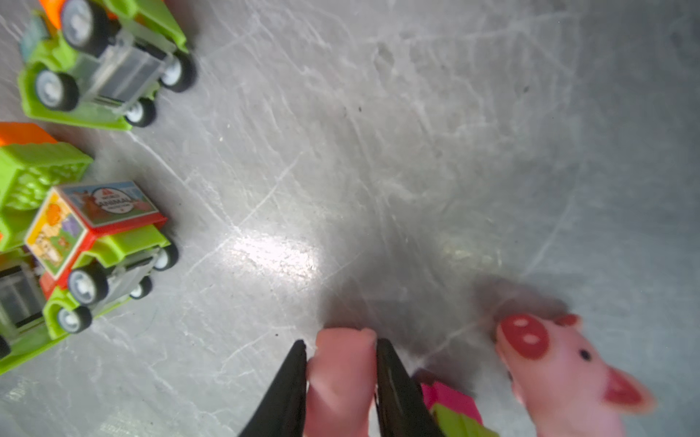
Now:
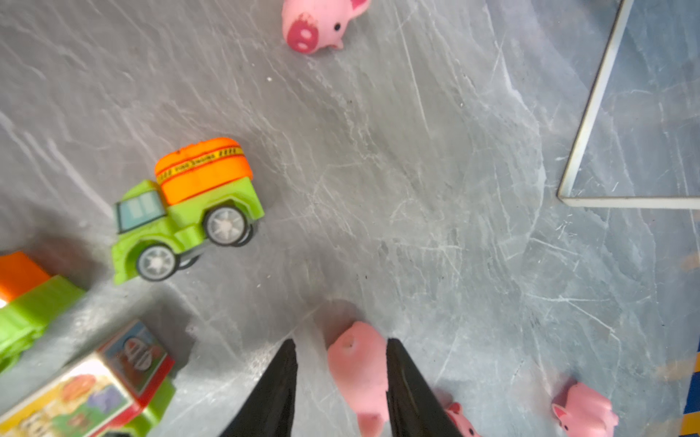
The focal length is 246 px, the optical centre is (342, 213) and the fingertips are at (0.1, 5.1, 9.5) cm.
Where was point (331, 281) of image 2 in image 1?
[307, 122]
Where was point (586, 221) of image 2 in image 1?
out of view
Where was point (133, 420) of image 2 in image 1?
[93, 246]
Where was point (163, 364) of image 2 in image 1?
[148, 216]
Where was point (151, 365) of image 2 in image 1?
[128, 212]
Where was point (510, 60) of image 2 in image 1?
out of view
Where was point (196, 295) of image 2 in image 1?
[168, 156]
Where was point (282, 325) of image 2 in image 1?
[258, 184]
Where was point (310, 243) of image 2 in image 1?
[265, 71]
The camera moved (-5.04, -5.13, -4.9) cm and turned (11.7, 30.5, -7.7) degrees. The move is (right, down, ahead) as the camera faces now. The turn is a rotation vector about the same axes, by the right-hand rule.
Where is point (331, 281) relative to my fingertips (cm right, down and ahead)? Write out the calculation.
In image 1: (307, 122)
Lens distortion: small
With the camera's turn undone = (307, 122) rotated by (-11.7, -30.5, 7.7) degrees = (167, 148)
Shift in x = 167 - 331 = -164 px
Pixels from centre = 167 - 342 = -175 px
Depth = (focal length * move right - pixels from centre * move ahead) / shift = (246 * (-5.04) - (-175) * (-4.9)) / (-164) = (-1239.84 - 857.5) / (-164) = -2097.34 / (-164) = 12.8 cm
Right of the camera ≈ -0.5 cm
Down from the camera ≈ 3.3 cm
Offset = (right, down, depth) - fingertips = (-0.5, 3.3, 12.8) - (0.1, 5.1, 9.5) = (-0.6, -1.8, 3.3) cm
Would the fingertips close on that exact spot? no
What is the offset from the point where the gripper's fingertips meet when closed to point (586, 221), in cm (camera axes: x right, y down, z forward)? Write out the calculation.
In image 1: out of view, so can't triangulate
Depth ≈ 20.9 cm
Right of the camera = (x - centre x) * depth / focal length = (586 - 342) * 20.9 / 246 = 20.7 cm
Down from the camera = (y - centre y) * depth / focal length = (221 - 213) * 20.9 / 246 = 0.7 cm
Offset = (right, down, depth) - fingertips = (20.7, 0.7, 20.9) - (0.1, 5.1, 9.5) = (20.6, -4.4, 11.4) cm
Would the fingertips close on that exact spot? no
